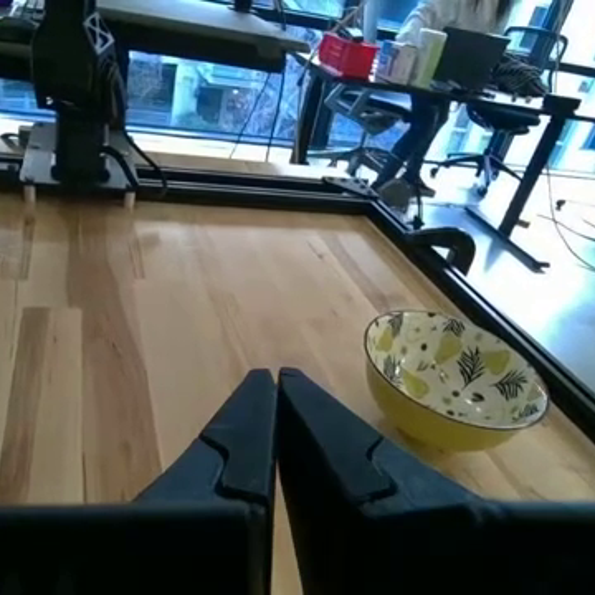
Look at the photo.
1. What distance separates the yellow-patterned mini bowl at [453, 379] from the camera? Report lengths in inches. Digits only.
15.7
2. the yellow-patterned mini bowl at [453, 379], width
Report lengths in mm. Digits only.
120
